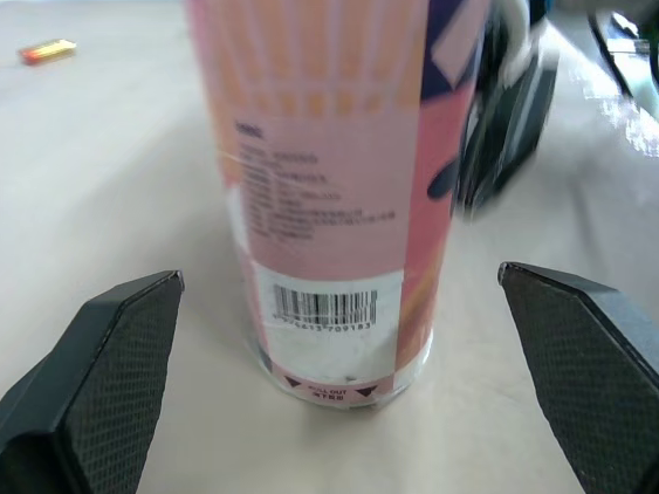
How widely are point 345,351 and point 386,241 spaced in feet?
0.121

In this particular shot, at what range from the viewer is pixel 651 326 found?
6.7 cm

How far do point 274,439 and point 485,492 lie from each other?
0.060 m

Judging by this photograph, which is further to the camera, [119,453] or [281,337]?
[281,337]

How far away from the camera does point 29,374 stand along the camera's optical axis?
0.062m

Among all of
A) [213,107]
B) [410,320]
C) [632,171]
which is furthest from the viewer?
[632,171]

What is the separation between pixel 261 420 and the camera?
142 mm

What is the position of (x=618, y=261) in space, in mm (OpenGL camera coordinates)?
(119, -6, -191)

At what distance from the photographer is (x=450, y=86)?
82 mm

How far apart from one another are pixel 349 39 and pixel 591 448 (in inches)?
2.89

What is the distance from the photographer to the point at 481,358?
0.155 metres

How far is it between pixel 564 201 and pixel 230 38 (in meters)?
0.200

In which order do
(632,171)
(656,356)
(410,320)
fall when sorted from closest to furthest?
(656,356) < (410,320) < (632,171)

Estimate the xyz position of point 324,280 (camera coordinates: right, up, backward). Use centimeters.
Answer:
(-0.1, -0.8, -10.6)

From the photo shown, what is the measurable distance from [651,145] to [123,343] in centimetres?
30.4

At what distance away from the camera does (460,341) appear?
0.529 feet

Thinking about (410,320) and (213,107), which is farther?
(410,320)

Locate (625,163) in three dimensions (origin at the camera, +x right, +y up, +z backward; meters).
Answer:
(0.163, 0.046, -0.254)

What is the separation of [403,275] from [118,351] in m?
0.065

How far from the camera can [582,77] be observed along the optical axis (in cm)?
35.1

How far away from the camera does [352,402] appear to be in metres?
0.137

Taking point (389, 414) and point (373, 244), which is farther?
point (389, 414)

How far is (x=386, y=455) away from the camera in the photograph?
13.2cm
